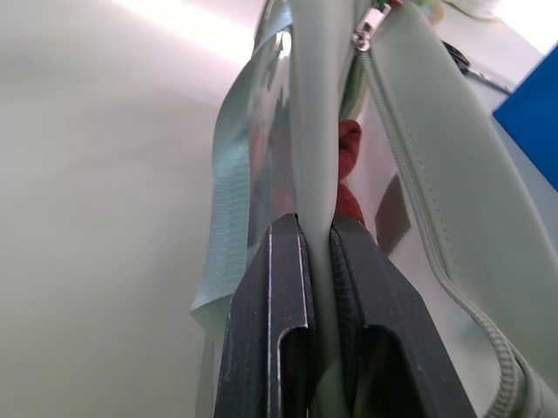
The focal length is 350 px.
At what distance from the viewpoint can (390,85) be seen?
118 millimetres

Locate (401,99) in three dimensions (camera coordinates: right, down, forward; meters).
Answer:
(0.042, -0.036, 0.114)

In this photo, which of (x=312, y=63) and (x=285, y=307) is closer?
(x=285, y=307)

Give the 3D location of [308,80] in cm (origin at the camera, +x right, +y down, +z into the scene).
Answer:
(0.9, -3.4, 9.1)

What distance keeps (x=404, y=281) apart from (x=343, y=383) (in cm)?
2.2

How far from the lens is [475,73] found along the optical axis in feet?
1.60

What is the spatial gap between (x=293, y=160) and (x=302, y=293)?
3.8 cm

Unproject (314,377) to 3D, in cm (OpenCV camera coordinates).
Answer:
(0.7, 3.1, 6.2)

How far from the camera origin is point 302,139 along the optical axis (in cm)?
8.6

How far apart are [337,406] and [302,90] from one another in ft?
0.24

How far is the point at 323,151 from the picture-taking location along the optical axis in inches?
3.31

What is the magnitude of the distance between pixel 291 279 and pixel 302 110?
0.05 meters

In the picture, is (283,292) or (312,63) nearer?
(283,292)

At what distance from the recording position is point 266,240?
0.240 ft

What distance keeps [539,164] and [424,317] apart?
1.399ft

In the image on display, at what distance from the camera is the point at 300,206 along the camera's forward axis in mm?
81

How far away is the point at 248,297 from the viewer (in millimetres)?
62

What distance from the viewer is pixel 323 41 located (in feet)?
0.32

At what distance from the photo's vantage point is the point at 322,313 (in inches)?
2.68

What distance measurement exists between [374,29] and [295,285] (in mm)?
101
